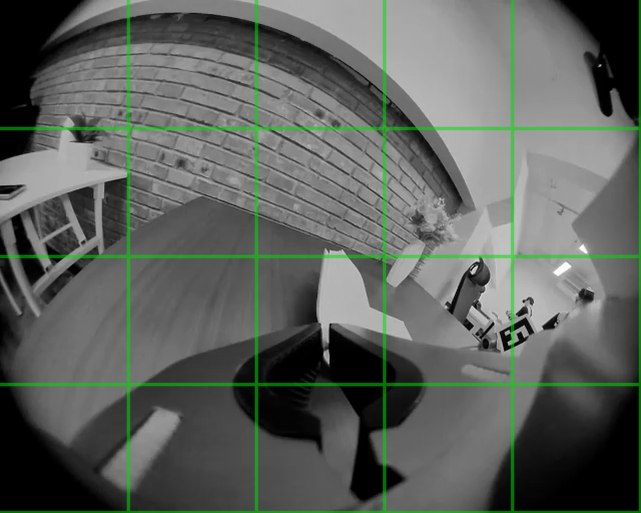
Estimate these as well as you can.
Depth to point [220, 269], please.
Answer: 22.1 centimeters
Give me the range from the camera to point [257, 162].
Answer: 45.2 centimeters
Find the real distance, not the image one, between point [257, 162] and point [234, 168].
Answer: 8.2 centimeters
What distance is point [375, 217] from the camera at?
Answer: 70.2 centimeters
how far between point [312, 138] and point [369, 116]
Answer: 25.7 centimeters
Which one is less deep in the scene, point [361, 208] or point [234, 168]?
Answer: point [234, 168]
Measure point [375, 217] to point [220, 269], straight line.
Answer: 67.1 centimeters
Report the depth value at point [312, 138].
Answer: 46.4 centimeters
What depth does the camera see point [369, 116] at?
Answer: 46.5 centimeters
